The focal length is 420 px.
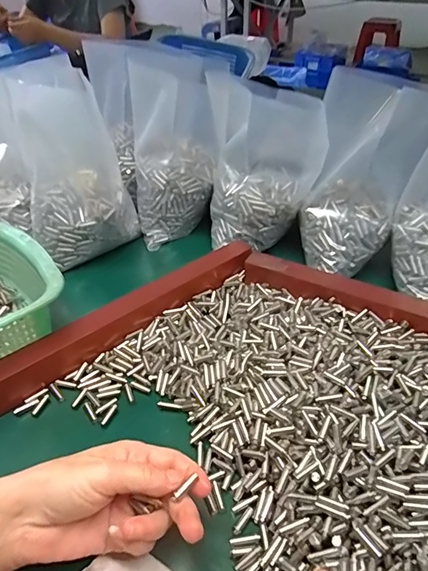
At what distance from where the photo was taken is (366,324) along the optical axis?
0.425m

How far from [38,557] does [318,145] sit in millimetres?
432

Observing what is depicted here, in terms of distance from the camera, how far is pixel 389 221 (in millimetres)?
471

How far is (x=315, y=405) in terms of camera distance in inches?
12.80

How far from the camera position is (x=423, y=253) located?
1.439 ft

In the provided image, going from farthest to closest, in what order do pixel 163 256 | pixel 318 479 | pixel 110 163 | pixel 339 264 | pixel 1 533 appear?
pixel 163 256
pixel 110 163
pixel 339 264
pixel 318 479
pixel 1 533

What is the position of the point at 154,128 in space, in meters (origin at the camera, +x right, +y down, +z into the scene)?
(-0.076, -0.199, 0.529)

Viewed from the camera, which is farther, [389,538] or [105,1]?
[105,1]

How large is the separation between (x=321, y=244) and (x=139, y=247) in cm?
24.9

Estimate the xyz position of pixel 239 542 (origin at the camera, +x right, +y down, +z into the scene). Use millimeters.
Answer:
(17, 174, 286)

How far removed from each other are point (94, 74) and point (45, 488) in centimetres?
53.3

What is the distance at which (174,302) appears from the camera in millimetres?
472

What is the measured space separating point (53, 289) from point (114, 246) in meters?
0.188

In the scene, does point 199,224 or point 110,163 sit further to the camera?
point 199,224

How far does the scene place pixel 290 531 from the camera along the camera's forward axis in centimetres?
27.9

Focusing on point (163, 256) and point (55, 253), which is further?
point (163, 256)

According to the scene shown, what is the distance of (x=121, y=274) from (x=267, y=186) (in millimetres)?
229

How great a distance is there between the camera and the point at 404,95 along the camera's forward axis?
392 mm

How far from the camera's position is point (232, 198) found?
0.522 meters

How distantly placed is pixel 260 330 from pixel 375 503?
7.05 inches

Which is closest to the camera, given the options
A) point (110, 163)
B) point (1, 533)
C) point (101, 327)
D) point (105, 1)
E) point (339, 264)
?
point (1, 533)

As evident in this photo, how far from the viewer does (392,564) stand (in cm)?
25.7

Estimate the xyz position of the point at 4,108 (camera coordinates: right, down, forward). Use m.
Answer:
(-0.270, -0.228, 0.541)
